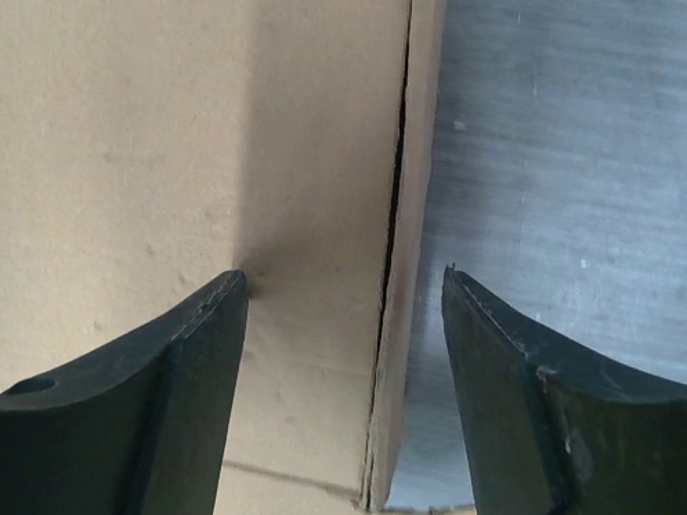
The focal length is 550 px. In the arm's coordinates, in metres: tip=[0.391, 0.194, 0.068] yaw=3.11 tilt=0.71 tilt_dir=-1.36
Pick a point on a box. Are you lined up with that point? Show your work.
Box: at (179, 69)
Spot straight below the gripper: (344, 272)
Error right in the picture ≈ -0.048 m
Error up in the picture ≈ 0.057 m
Picture right, in the arm's axes = (cos(yaw), sin(yaw)) = (cos(3.11), sin(3.11)) = (-1.000, 0.032)
Picture up, in the arm's axes = (-sin(yaw), cos(yaw)) = (-0.032, -1.000)
Move = error right * picture right + error up * picture up = -0.048 * (-1.000, 0.032) + 0.057 * (-0.032, -1.000) = (0.046, -0.059) m
Target = tip + move = (0.391, 0.194) + (0.046, -0.059) = (0.437, 0.135) m
Length of the move = sqrt(0.046^2 + (-0.059)^2) = 0.075 m
Lined up (within 0.02 m)? 0.075 >= 0.02, so no
